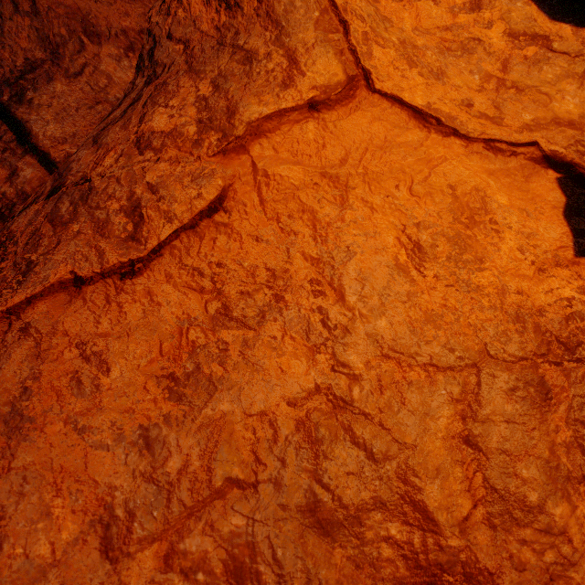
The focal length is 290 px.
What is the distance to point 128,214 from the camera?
1.03m

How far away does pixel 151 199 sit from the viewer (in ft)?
3.37

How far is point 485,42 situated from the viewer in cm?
120

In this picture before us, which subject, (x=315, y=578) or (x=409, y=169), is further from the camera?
(x=409, y=169)

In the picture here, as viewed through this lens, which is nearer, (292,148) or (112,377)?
(112,377)

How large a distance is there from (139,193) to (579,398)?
61.1 inches

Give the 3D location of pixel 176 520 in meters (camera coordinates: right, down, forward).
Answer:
(-0.29, 0.58, 0.74)

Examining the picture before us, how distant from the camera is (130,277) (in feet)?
3.16

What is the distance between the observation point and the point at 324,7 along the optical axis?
1.14 metres

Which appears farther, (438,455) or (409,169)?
(409,169)

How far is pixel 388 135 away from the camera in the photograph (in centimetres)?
105

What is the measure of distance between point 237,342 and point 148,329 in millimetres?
281

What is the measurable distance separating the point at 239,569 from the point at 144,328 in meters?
0.68

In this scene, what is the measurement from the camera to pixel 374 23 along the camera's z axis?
1194mm

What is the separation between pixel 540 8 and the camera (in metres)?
1.18

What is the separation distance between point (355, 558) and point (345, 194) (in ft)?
3.48

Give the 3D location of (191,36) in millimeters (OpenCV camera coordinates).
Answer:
(-464, -1179, 1345)

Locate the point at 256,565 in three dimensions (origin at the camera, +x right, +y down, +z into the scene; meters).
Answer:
(-0.09, 0.68, 0.73)

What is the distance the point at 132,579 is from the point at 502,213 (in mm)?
1463

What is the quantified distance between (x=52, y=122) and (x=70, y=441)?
145 centimetres

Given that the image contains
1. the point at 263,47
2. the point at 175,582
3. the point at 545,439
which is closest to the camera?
the point at 175,582

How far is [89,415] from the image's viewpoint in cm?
80

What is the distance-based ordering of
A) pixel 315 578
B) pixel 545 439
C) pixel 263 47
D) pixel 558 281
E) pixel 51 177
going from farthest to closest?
1. pixel 51 177
2. pixel 263 47
3. pixel 558 281
4. pixel 545 439
5. pixel 315 578
